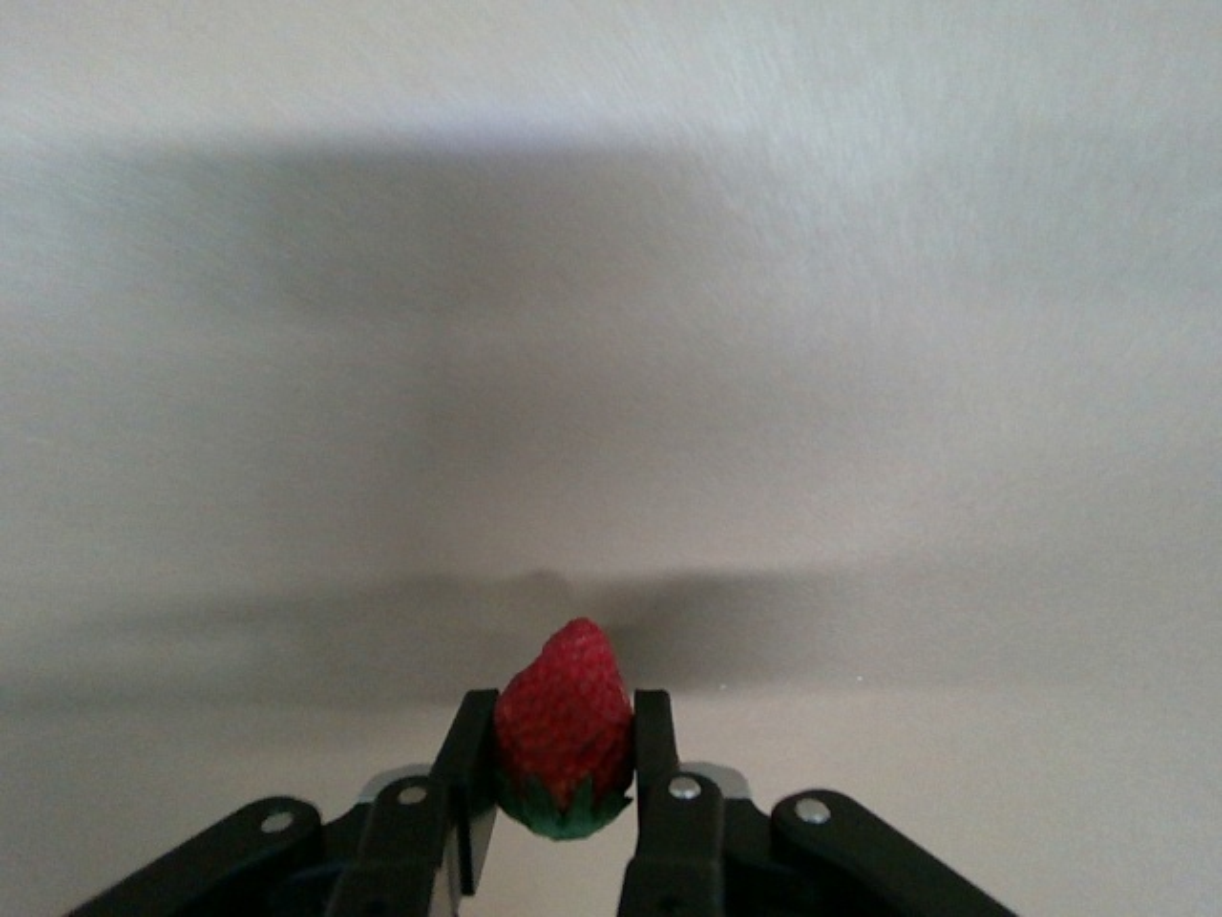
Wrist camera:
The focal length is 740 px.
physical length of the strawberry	1.5 inches.
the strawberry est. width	1.0 inches.
